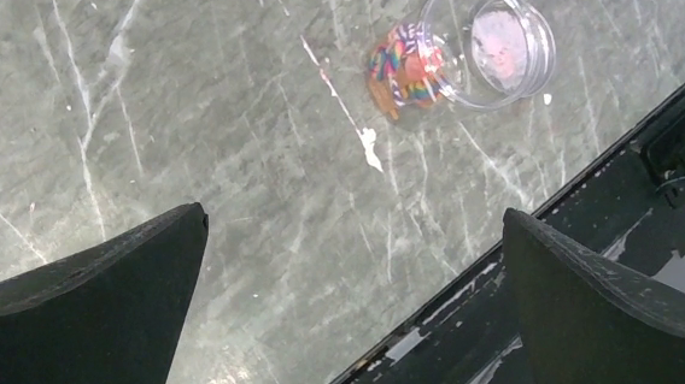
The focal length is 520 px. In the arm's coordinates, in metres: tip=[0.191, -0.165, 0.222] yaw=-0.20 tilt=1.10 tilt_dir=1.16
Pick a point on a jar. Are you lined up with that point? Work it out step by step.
Jar: at (464, 53)
Spot straight below the gripper: (236, 233)
Error right in the picture ≈ 0.175 m
Error up in the picture ≈ 0.151 m
Picture right, in the arm's axes = (cos(yaw), sin(yaw)) = (cos(-0.20), sin(-0.20)) = (0.980, -0.199)
Picture up, in the arm's axes = (-sin(yaw), cos(yaw)) = (0.199, 0.980)
Move = error right × picture right + error up × picture up = 0.175 × (0.980, -0.199) + 0.151 × (0.199, 0.980) = (0.202, 0.113) m
New position = tip + move = (0.191, -0.165) + (0.202, 0.113) = (0.393, -0.052) m
Length of the move = √(0.202² + 0.113²) = 0.231 m
Lined up (within 0.02 m)? 0.231 ≥ 0.02, so no
